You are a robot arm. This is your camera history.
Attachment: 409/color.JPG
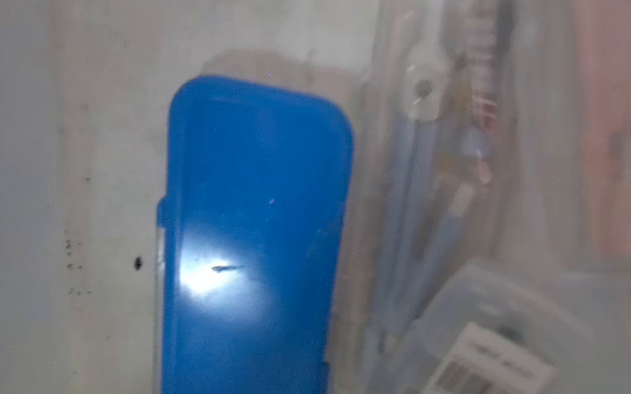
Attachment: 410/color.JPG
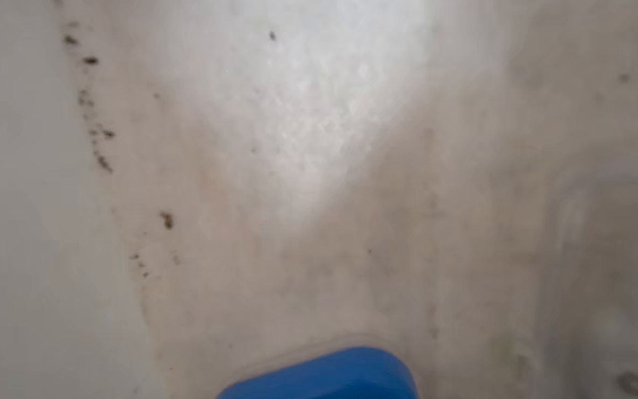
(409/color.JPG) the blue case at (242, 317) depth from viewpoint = 13.3 cm
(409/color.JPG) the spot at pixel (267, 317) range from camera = 13.3 cm
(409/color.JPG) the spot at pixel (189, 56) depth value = 14.2 cm
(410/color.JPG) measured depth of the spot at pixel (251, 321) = 9.2 cm
